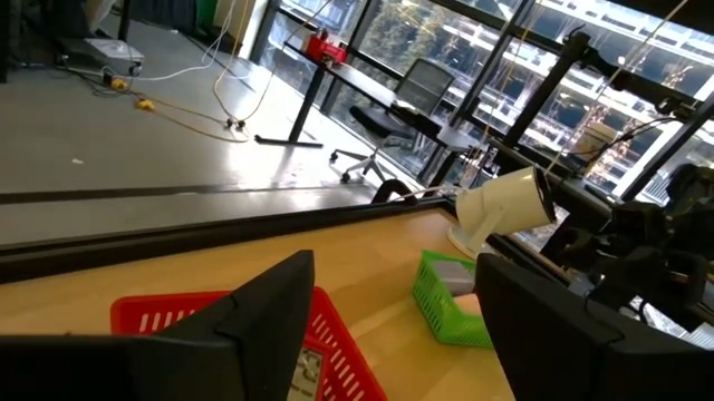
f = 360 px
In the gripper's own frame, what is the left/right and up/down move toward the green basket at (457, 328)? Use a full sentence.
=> The lateral and vertical move bringing the gripper in line with the green basket is 98 millimeters right and 212 millimeters down.
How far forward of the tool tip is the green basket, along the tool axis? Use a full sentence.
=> Depth-wise, along the approach, the green basket lies in front of the fingers by 234 millimeters.
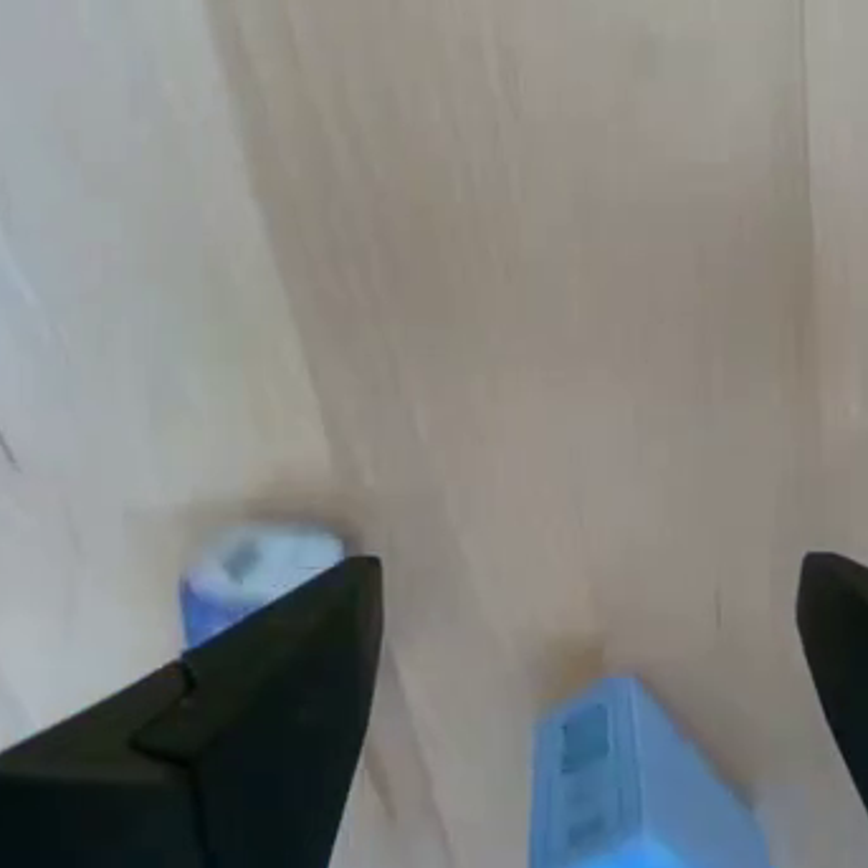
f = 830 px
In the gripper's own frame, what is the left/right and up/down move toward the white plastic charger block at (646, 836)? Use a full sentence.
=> The lateral and vertical move bringing the gripper in line with the white plastic charger block at (646, 836) is 10 millimeters right and 54 millimeters down.
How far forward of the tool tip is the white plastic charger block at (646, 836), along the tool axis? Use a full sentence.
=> Depth-wise, along the approach, the white plastic charger block at (646, 836) lies in front of the fingers by 11 millimeters.
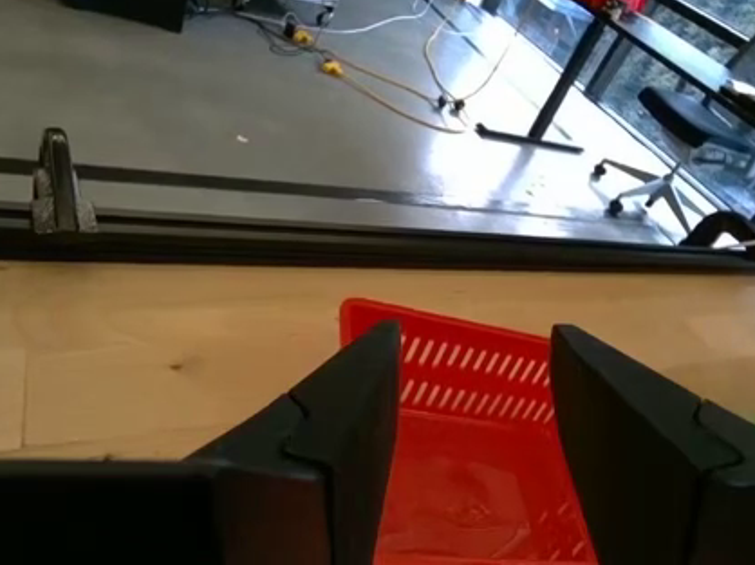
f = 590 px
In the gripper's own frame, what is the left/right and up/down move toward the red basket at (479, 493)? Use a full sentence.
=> The lateral and vertical move bringing the gripper in line with the red basket is 18 millimeters right and 148 millimeters down.
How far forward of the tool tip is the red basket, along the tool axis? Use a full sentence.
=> Depth-wise, along the approach, the red basket lies in front of the fingers by 122 millimeters.
